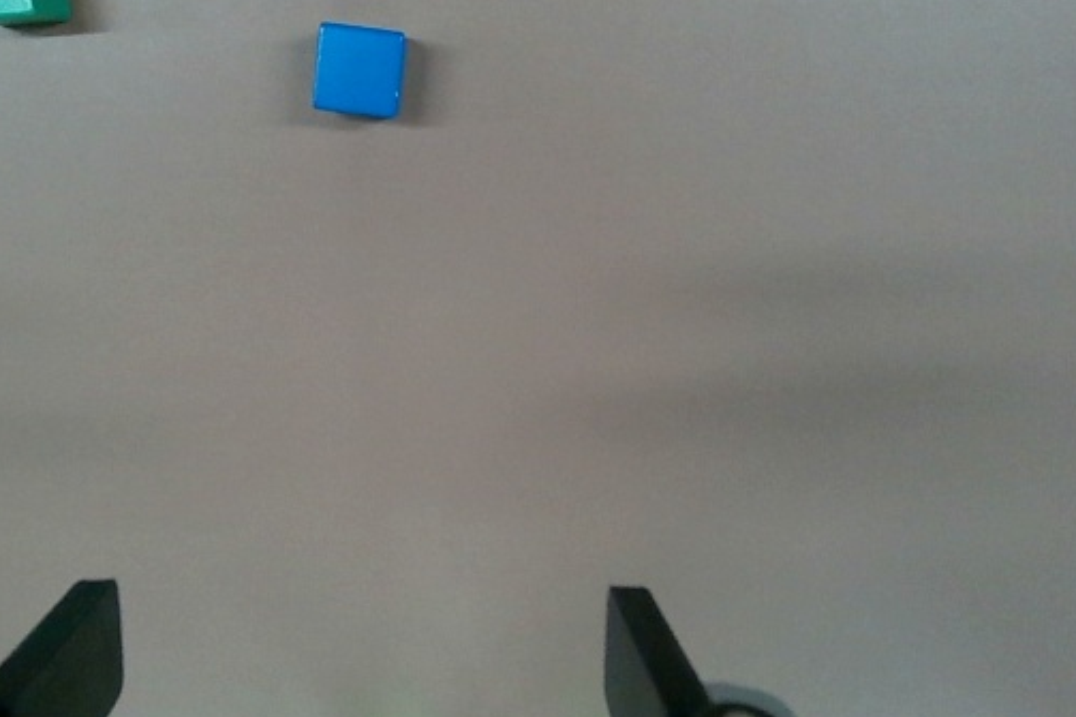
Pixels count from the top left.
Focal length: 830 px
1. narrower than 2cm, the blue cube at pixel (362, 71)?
No.
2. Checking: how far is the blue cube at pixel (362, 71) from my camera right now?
48.4cm from the camera.
